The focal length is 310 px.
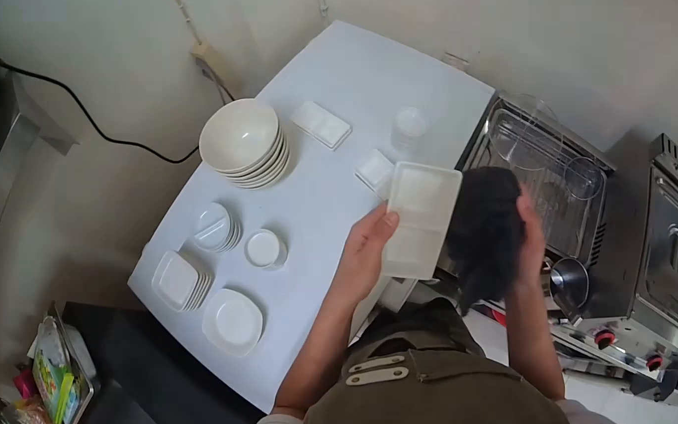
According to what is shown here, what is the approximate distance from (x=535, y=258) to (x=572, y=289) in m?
0.432

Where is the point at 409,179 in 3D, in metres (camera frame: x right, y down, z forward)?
(0.070, -0.032, 0.294)

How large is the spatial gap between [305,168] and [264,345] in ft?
1.211

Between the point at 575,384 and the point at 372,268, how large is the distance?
5.660 feet

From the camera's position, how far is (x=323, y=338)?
33.5 cm

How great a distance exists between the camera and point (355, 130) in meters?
0.655

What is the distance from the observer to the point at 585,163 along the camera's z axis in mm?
631

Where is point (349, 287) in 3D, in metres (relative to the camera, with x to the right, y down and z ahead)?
(0.010, 0.078, 0.308)

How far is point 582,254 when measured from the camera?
1.912 ft

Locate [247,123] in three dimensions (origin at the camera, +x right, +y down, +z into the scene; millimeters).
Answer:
(-167, -157, 516)

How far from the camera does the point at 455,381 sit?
0.784ft

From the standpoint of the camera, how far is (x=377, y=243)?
0.959ft

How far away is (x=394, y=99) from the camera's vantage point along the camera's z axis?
690 mm

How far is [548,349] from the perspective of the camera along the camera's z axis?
0.292 m

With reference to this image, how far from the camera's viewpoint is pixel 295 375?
35.7 centimetres
